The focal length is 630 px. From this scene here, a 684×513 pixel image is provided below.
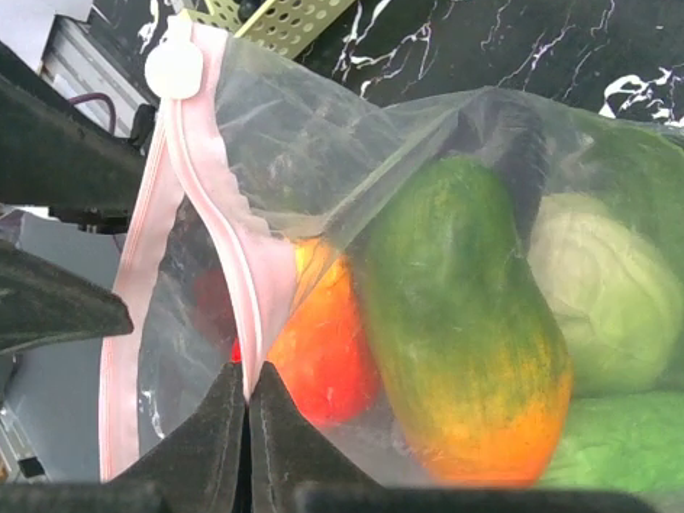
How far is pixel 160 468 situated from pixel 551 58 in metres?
0.42

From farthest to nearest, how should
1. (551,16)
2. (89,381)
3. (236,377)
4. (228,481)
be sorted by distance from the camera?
(89,381) > (551,16) > (236,377) > (228,481)

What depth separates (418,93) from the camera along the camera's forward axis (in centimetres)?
49.0

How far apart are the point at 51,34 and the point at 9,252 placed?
0.73 meters

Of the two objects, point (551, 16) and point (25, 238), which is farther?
point (25, 238)

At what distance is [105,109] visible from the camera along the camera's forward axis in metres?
0.72

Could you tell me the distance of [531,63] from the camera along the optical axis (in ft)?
1.46

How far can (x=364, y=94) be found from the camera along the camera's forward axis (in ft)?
1.70

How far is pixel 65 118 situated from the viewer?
0.21 m

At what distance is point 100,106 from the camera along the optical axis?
723 millimetres

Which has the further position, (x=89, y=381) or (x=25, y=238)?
(x=25, y=238)

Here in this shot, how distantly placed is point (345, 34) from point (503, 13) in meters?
0.13

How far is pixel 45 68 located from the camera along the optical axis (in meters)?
0.79

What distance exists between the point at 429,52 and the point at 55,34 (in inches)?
21.09

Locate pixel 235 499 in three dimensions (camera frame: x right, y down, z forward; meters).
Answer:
(-0.012, 0.027, 0.069)

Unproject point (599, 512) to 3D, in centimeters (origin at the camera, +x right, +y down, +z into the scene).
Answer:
(1.4, 1.4, 3.5)

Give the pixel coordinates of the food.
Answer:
[460,328]

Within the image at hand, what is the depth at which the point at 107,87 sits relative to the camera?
71.4cm
